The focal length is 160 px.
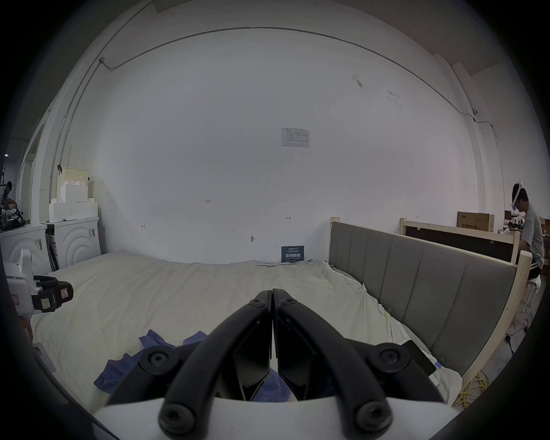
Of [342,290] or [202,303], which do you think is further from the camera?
[342,290]

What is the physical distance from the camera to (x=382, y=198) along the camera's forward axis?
1.287m

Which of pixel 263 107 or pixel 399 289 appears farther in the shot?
pixel 263 107

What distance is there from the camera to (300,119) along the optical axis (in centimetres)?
116.9

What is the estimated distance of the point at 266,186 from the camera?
1193mm

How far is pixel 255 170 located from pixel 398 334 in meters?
1.247

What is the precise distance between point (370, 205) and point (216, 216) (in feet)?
4.235

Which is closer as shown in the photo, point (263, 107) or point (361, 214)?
point (263, 107)

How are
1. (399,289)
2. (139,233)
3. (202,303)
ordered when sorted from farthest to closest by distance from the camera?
(139,233) > (202,303) > (399,289)

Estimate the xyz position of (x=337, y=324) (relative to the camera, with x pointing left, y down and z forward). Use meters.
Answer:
(-0.215, 0.356, 0.460)

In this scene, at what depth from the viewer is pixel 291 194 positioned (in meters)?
1.214

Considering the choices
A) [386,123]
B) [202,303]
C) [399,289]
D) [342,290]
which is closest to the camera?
[399,289]

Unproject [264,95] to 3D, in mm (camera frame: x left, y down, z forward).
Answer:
(92, -1064, 1122)

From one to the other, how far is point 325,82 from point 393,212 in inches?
56.17

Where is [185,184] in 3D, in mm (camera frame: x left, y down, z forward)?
(702, -281, 1135)

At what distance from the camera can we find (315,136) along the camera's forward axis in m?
1.192

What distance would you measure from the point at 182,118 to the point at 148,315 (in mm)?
1437

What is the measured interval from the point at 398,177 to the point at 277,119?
128.2cm

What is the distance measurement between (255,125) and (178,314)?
131.0 cm

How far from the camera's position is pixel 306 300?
2.087 ft

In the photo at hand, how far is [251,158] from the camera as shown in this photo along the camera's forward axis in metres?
1.166

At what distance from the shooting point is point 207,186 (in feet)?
3.784

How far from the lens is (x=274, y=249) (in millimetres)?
1233
